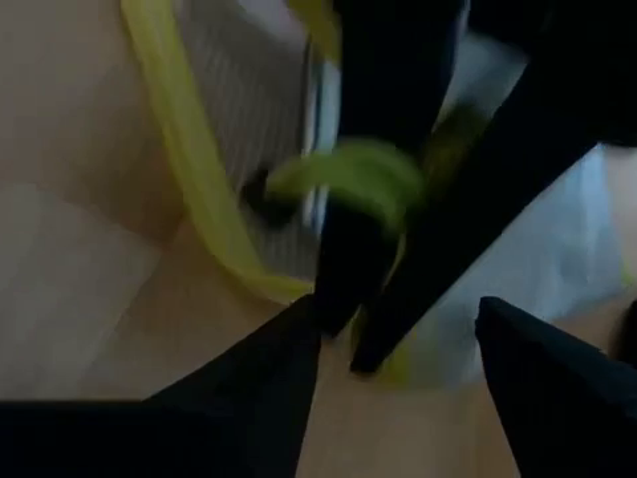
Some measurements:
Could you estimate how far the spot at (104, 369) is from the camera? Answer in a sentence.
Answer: From the viewpoint of this photo, the spot at (104, 369) is 11.0 centimeters away.
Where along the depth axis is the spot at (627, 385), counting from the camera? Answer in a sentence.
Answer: The z-distance from the camera to the spot at (627, 385) is 5.9 centimeters.
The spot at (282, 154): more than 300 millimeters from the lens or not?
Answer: Nope.
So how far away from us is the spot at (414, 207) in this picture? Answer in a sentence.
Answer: In camera coordinates, the spot at (414, 207) has a depth of 7.4 centimeters.
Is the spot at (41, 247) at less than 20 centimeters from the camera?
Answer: Yep.
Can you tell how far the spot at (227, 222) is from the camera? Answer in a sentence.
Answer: Seen from the camera, the spot at (227, 222) lies at a depth of 13.8 centimeters.
